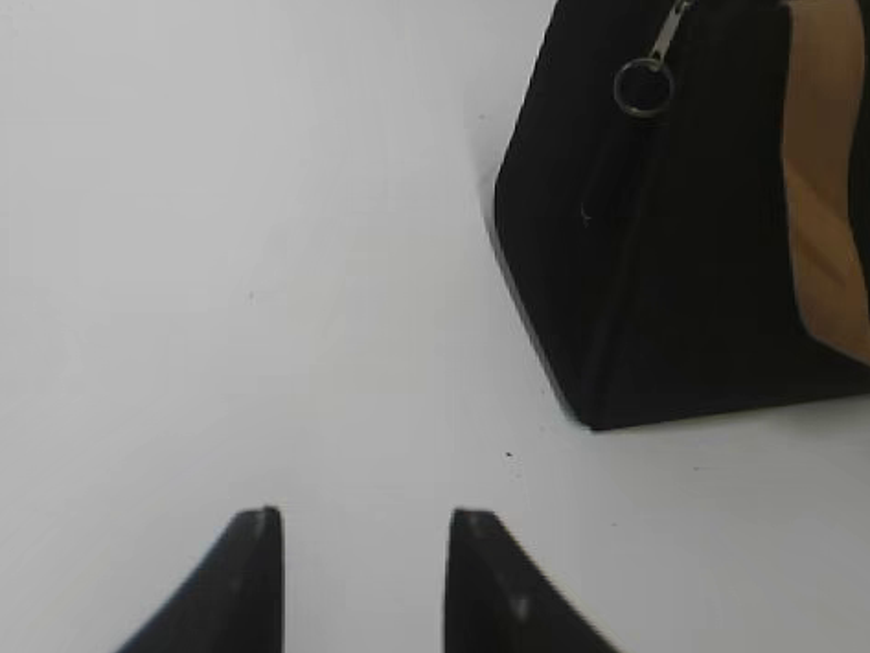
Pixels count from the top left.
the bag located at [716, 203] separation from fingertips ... 28.7 centimetres
